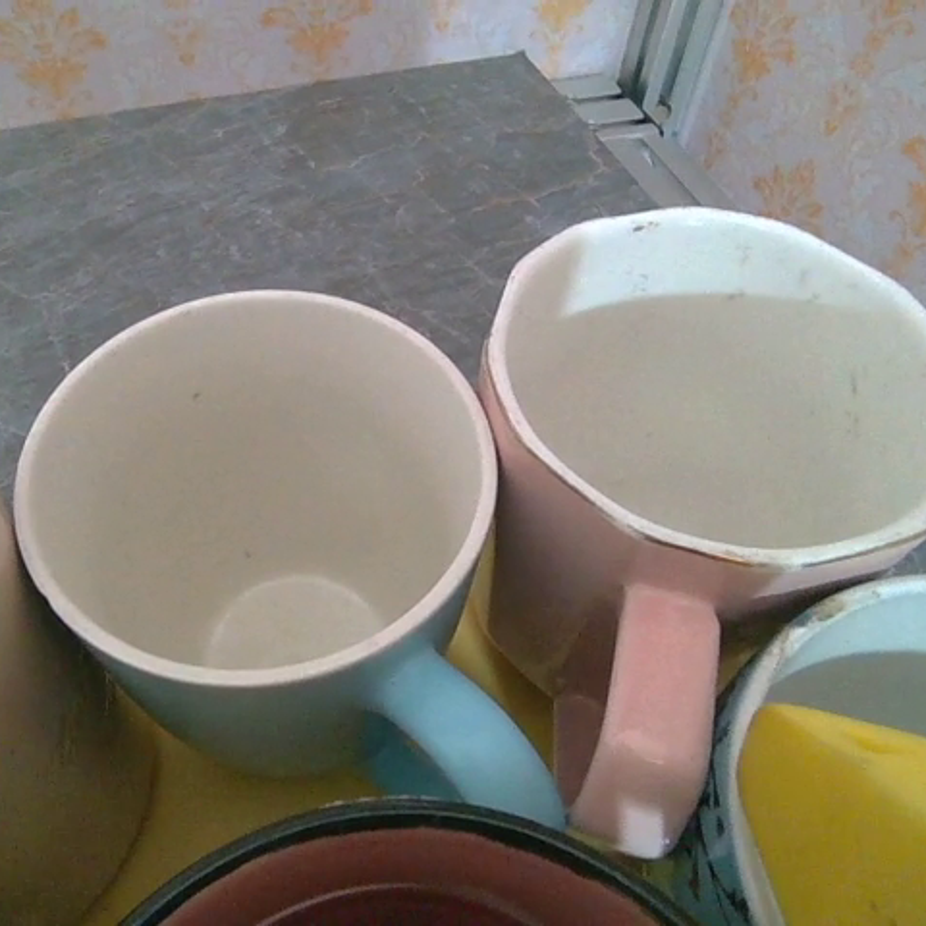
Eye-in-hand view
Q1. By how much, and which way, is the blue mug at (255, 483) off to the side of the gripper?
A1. 28 mm left

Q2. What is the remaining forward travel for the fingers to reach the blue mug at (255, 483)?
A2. 98 mm

